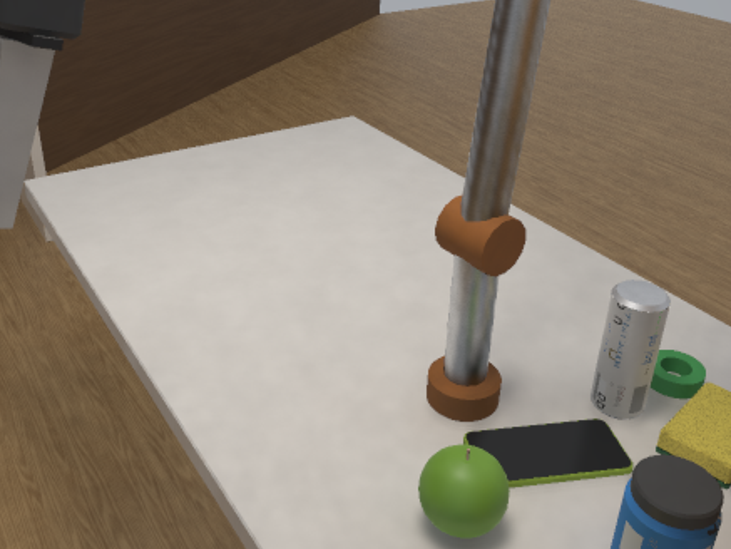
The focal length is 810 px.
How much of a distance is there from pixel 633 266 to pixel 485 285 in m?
1.889

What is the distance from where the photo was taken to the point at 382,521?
0.691 meters

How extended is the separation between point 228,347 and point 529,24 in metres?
0.476

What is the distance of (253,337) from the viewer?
0.911 meters

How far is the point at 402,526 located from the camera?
687 millimetres

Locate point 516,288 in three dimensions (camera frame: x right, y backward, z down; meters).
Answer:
(0.189, -1.018, 0.017)

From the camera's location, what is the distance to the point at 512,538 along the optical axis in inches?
26.81

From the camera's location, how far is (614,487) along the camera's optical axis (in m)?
0.733

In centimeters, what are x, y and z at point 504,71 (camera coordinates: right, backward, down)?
(11.2, -64.2, -16.4)

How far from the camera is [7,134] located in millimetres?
423

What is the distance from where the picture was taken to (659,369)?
0.853 metres

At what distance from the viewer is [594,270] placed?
106.3 centimetres

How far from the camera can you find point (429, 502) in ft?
2.155

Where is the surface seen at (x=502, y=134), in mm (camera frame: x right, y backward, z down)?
(114, -665, -116)
